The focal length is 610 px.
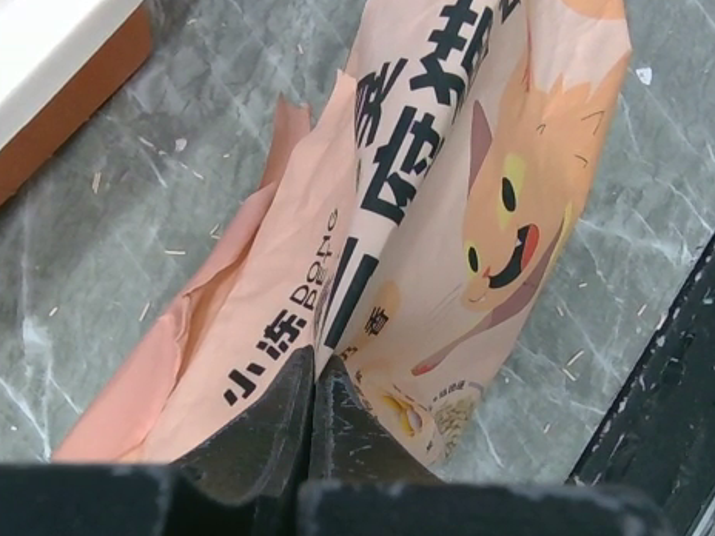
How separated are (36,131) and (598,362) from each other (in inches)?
11.35

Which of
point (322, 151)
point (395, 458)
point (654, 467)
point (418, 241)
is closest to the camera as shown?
point (395, 458)

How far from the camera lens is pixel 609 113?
21.7 cm

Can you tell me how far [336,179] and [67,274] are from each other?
0.186 m

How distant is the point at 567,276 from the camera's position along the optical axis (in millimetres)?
307

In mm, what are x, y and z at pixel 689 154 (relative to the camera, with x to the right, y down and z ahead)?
(172, -58, 316)

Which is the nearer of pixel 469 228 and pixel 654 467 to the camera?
pixel 469 228

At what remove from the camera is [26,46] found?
198 millimetres

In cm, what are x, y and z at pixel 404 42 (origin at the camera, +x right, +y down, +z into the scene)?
(1.1, -5.5, 15.0)

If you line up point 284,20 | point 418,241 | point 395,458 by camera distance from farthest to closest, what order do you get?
point 284,20 → point 418,241 → point 395,458

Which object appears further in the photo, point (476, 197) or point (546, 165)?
point (546, 165)

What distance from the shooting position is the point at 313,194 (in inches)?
7.32

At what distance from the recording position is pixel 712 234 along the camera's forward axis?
312mm

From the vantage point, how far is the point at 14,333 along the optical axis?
29.6 cm

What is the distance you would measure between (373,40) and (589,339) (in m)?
0.207

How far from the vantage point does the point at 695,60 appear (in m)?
0.323

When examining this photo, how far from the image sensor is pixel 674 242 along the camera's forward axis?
310mm

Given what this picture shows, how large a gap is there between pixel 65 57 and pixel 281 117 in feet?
0.399

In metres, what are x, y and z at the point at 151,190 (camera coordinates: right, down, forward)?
(-0.105, -0.040, 0.307)

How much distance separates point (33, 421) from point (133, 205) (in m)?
0.119

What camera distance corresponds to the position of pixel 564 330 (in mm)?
303

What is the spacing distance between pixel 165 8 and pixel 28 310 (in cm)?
17.2

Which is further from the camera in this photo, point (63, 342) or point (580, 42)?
point (63, 342)
